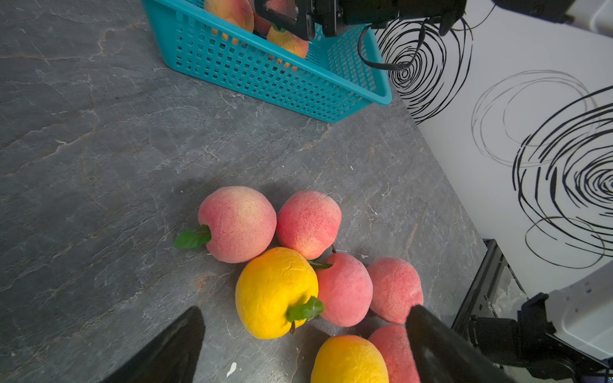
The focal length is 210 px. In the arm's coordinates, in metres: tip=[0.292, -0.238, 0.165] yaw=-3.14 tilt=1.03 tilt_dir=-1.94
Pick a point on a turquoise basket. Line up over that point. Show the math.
Turquoise basket: at (324, 85)
Where the gripper would land: (225, 310)
Offset right in the picture ≈ 0.074 m
Offset up in the picture ≈ 0.262 m
Picture right, in the arm's axes = (cos(yaw), sin(yaw)) = (cos(-3.14), sin(-3.14)) = (-1.000, -0.002)
Picture up, in the arm's axes = (-sin(yaw), cos(yaw)) = (0.002, -1.000)
Move = offset right · picture right + offset up · picture up = 0.074 · (-1.000, -0.002) + 0.262 · (0.002, -1.000) = (-0.073, -0.262) m
New position = tip + move = (0.292, -0.238) + (-0.073, -0.262) = (0.219, -0.500) m
Length of the move = √((-0.073)² + (-0.262)²) = 0.272 m
Lined up to begin with (within 0.02 m)? 0.272 ≥ 0.02, so no
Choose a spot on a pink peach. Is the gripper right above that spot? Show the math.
Pink peach: at (237, 212)
Where the gripper would land: (225, 310)
Offset right in the picture ≈ -0.015 m, after correcting for the viewing angle (in raw pixels, the point is right of the landing spot)
Offset up in the picture ≈ 0.074 m
Picture right, in the arm's axes = (cos(yaw), sin(yaw)) = (cos(-3.14), sin(-3.14)) = (-1.000, -0.002)
Picture up, in the arm's axes = (-sin(yaw), cos(yaw)) = (0.002, -1.000)
Move = offset right · picture right + offset up · picture up = -0.015 · (-1.000, -0.002) + 0.074 · (0.002, -1.000) = (0.015, -0.074) m
New position = tip + move = (0.292, -0.238) + (0.015, -0.074) = (0.307, -0.312) m
Length of the move = √(0.015² + (-0.074)²) = 0.076 m
Lined up (within 0.02 m)? 0.076 ≥ 0.02, so no
